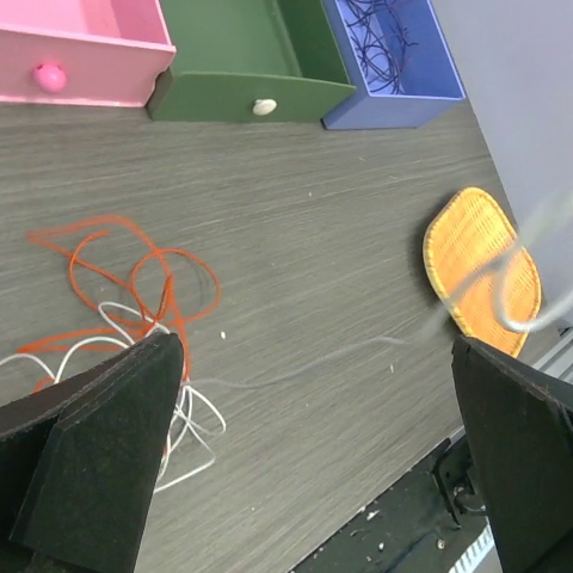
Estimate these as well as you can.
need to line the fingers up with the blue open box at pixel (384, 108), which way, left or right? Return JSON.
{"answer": "right"}
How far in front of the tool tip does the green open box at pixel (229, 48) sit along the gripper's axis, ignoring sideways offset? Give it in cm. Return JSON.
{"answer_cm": 38.2}
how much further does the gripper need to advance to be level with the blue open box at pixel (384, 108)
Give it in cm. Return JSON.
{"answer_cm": 37.6}
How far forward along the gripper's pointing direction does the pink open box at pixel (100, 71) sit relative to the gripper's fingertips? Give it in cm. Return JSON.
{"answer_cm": 23.9}
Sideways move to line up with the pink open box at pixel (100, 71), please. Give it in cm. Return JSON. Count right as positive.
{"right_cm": -15.0}
